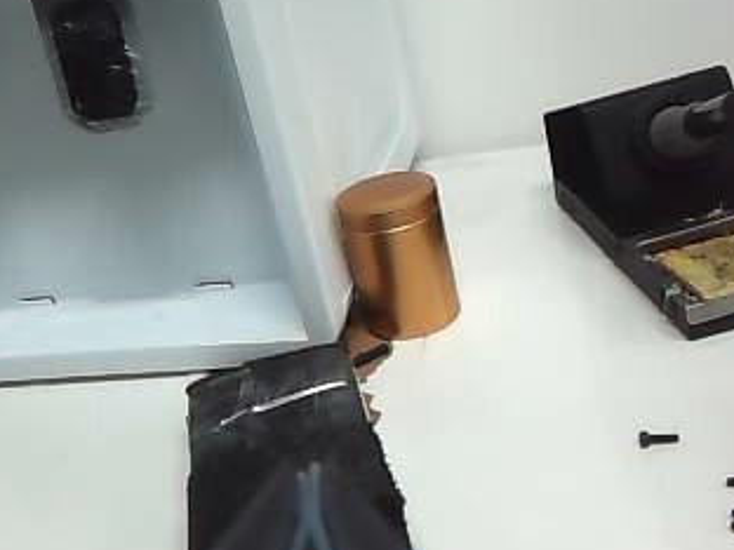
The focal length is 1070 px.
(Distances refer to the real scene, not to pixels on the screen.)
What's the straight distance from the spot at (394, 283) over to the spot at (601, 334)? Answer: 89 millimeters
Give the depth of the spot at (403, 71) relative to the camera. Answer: 638 millimeters
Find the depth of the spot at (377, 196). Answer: 466 millimeters
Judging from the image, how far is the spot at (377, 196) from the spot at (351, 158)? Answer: 50 millimeters
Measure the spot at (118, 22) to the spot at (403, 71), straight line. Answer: 262 millimeters
